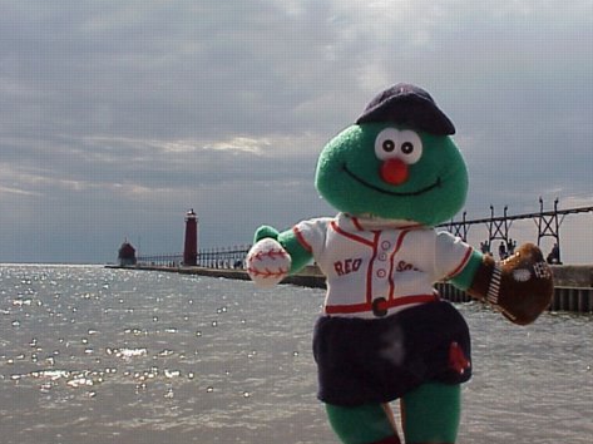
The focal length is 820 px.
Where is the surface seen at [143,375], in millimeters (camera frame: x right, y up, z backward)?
(-2413, -2425, -13159)

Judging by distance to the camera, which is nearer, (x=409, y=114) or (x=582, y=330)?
(x=409, y=114)

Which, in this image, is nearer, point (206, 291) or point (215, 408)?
point (215, 408)

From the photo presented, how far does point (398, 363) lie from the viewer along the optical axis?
292cm

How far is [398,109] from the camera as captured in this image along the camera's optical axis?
3008 mm

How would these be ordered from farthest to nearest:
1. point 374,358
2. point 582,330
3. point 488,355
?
1. point 582,330
2. point 488,355
3. point 374,358

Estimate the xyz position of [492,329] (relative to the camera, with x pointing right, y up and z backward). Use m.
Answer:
(4.89, -2.68, -20.35)

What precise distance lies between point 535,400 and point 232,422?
3.68 m

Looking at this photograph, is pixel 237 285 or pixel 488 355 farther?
pixel 237 285

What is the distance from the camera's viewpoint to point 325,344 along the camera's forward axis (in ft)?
9.85

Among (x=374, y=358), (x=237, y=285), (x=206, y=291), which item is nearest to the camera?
(x=374, y=358)

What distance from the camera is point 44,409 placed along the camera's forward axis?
33.7 feet

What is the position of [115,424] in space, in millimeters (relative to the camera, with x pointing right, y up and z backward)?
(-1999, -2244, -9267)

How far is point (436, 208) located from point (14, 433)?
23.8 ft

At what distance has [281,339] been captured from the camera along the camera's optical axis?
61.1 ft

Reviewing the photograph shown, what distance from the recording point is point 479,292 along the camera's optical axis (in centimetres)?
318

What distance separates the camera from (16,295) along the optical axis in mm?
48410

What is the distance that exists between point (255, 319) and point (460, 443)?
1823cm

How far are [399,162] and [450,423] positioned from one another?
96 cm

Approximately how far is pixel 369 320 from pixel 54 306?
3396 cm

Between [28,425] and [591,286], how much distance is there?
21348mm

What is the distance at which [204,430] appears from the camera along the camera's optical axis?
8.83 m

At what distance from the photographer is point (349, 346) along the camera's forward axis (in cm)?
294
